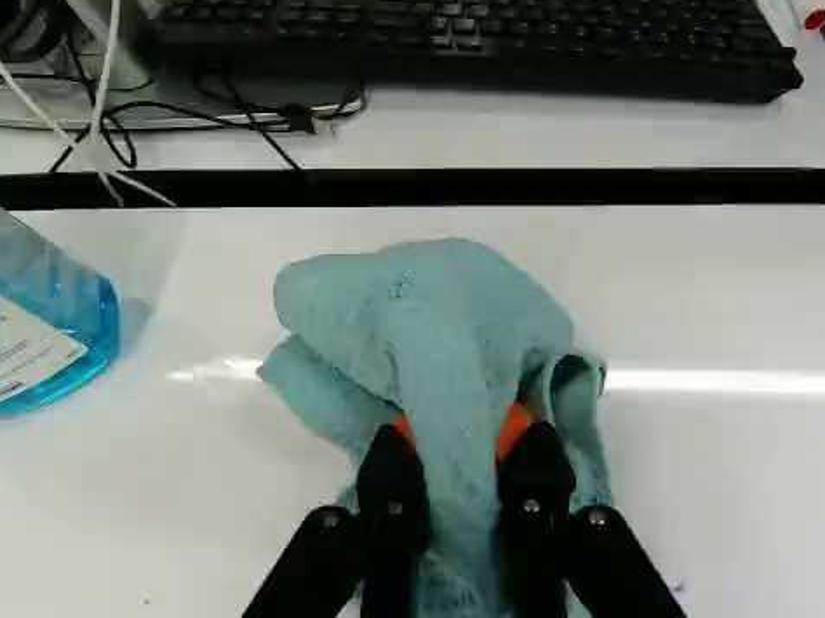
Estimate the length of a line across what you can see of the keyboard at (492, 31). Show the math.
Real span ≈ 43.4 cm
Edges: (161, 15), (782, 46)
Span in the image = √((782 - 161)² + (46 - 15)²) = 622 px
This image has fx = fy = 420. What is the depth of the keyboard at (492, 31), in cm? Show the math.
Depth = focal length × real span / span in the image = 420 × 43.4 / 622 = 29.3 cm
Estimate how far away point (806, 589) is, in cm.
18.2
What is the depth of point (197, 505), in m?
0.198
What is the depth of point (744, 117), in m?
0.291
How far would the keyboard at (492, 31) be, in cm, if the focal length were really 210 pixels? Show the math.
Depth = focal length × real span / span in the image = 210 × 43.4 / 622 = 14.7 cm
